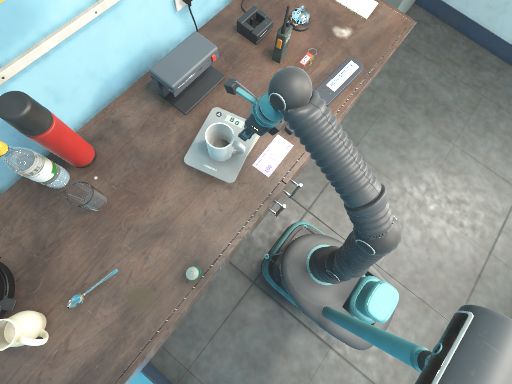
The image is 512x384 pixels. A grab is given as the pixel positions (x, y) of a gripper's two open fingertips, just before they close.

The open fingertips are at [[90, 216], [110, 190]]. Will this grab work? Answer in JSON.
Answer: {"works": false, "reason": "slips"}

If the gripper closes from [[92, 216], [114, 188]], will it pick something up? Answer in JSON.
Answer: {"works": false, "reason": "slips"}

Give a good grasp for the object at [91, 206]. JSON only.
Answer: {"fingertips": [[83, 214], [103, 187]]}

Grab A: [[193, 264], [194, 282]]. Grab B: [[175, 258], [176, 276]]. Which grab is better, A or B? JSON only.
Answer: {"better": "A", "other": "misses"}

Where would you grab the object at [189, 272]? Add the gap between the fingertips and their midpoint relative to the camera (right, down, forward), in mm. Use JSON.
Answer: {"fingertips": [[192, 263], [195, 283]], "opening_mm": 51, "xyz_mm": [-163, 214, 680]}

